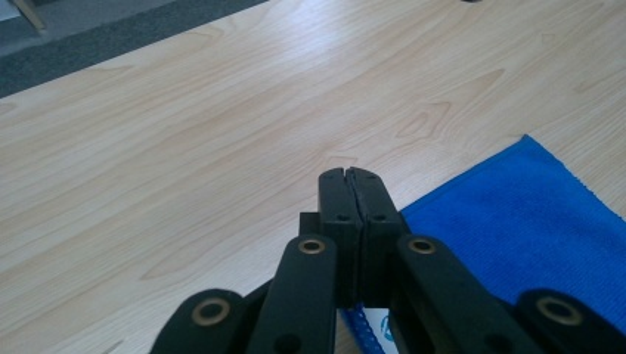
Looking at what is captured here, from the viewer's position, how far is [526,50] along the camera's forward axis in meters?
0.300

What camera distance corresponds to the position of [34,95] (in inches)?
9.52

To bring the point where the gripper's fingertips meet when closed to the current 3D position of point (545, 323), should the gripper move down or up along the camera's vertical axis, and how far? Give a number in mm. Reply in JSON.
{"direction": "down", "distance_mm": 17}

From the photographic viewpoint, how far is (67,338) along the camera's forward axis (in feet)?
0.557

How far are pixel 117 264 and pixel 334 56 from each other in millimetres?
226

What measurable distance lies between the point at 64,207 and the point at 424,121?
0.259m

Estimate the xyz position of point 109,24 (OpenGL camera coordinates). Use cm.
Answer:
(-72.1, 54.2, -112.4)

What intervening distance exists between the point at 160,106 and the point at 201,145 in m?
0.050

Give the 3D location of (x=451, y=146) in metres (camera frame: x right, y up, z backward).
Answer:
(0.104, 0.023, -0.243)

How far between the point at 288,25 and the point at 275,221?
19.1 centimetres

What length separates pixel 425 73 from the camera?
278 millimetres

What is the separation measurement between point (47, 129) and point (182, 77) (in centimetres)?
10.1

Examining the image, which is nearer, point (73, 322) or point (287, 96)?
point (73, 322)

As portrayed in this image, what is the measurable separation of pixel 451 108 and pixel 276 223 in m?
0.169

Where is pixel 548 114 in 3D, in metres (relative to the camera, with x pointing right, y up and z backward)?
(0.195, 0.052, -0.264)

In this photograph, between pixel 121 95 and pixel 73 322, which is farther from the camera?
pixel 121 95

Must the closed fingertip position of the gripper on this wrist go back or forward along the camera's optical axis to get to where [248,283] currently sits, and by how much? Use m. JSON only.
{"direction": "forward", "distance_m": 0.074}

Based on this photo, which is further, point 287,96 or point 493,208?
point 287,96

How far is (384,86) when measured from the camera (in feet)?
0.877

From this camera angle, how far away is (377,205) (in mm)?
88

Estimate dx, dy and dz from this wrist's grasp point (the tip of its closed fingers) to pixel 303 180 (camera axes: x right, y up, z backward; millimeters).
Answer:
(-17, 5, -108)

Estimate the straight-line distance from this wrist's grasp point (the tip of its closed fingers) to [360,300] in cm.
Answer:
3.9

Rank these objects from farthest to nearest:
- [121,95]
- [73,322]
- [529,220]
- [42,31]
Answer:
1. [42,31]
2. [121,95]
3. [529,220]
4. [73,322]

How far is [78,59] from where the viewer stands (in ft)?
3.409

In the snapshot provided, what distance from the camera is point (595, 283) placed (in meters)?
0.198

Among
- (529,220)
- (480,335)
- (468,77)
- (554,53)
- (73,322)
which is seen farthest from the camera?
(554,53)

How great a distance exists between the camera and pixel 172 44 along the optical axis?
0.902 ft
